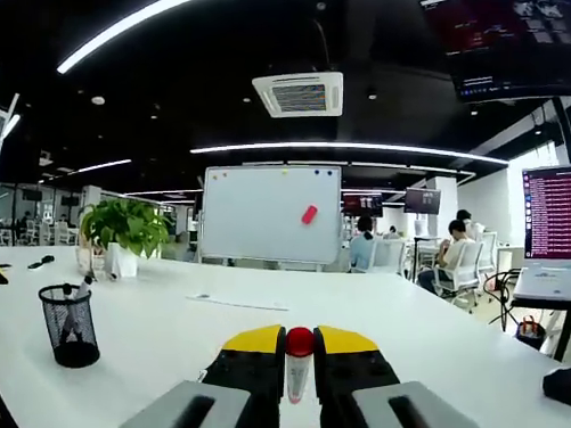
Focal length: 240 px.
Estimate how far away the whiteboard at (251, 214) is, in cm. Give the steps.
Actual size ~ 92.6 cm
Endpoints: (200, 212), (342, 219)
Apparent size = sqrt((342 - 200)**2 + (219 - 212)**2) = 142 px
Depth = focal length * actual size / apparent size = 240 * 92.6 / 142 = 156.5 cm
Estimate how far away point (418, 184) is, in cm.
552.9
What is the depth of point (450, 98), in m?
2.484
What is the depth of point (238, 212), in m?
1.518
